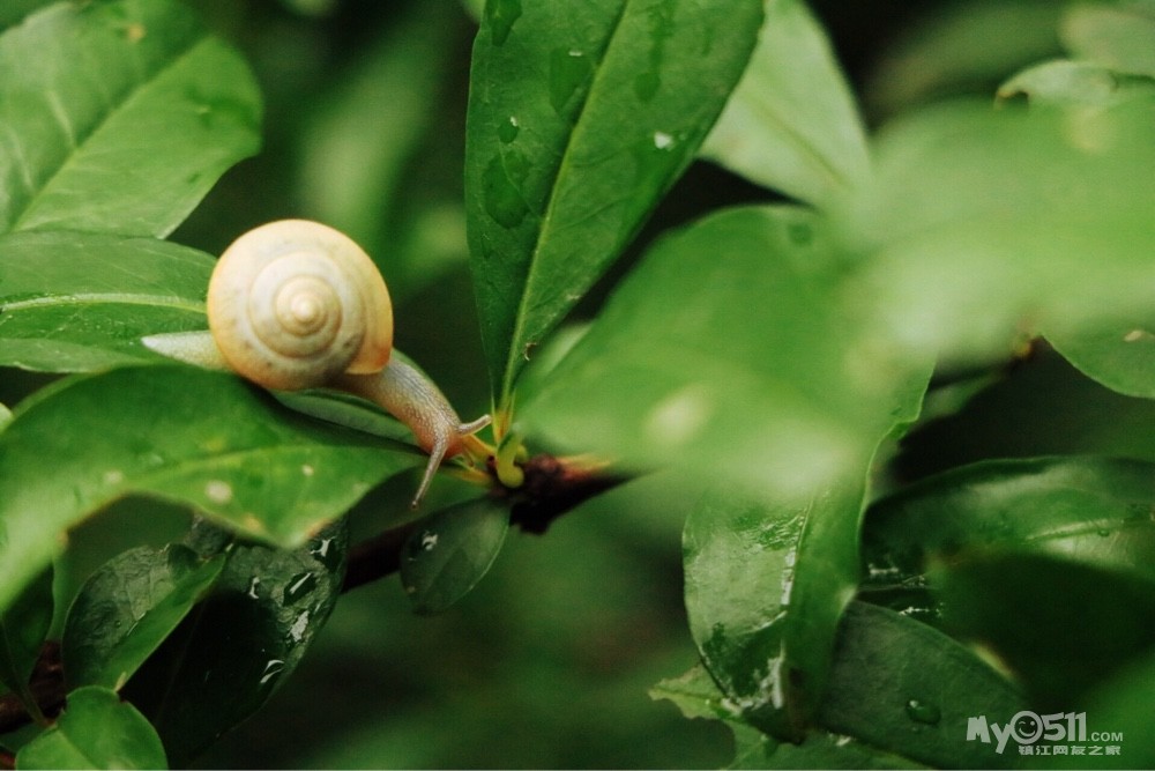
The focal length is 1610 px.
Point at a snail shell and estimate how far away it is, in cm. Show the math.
Pixel: (298, 305)
Endpoints: (210, 280), (390, 333)
Span in pixels = √((390 − 210)² + (333 − 280)²) = 188 px
Real span ≈ 1.6 cm
Distance = focal length × real span ÷ span in pixels = 1610 × 1.6 ÷ 188 = 13.7 cm
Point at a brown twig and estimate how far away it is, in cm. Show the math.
Pixel: (524, 501)
Endpoints: (347, 570), (626, 477)
Span in pixels = √((626 − 347)² + (570 − 477)²) = 294 px
Real span ≈ 2.6 cm
Distance = focal length × real span ÷ span in pixels = 1610 × 2.6 ÷ 294 = 14.2 cm
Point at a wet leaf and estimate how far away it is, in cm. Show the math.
Pixel: (727, 363)
Endpoints: (519, 394), (924, 380)
Span in pixels = √((924 − 519)² + (394 − 380)²) = 405 px
Real span ≈ 2.5 cm
Distance = focal length × real span ÷ span in pixels = 1610 × 2.5 ÷ 405 = 9.9 cm
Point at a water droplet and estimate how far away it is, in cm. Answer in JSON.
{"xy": [505, 188], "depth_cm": 12.8}
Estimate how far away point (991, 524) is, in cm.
13.5
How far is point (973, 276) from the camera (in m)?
0.094
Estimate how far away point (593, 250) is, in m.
0.128
